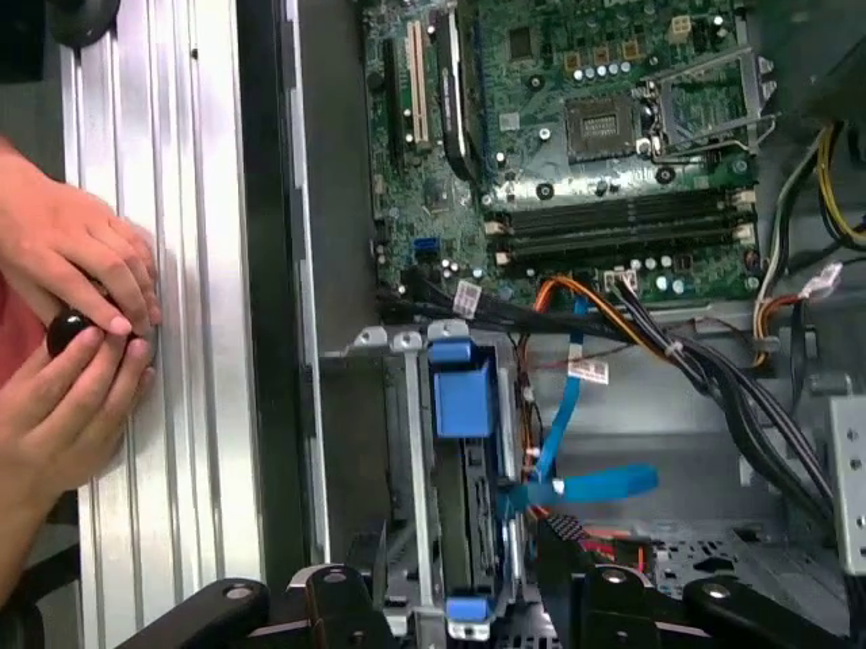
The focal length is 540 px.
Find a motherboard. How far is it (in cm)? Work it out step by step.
Pixel: (575, 138)
Endpoints: (371, 152), (755, 152)
Span in the image = 755 − 371 = 384 px
True span ≈ 25.5 cm
Depth = focal length × true span ÷ span in the image = 540 × 25.5 ÷ 384 = 35.9 cm
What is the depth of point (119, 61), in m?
0.473
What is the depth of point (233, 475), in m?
0.427
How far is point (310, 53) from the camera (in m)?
0.263
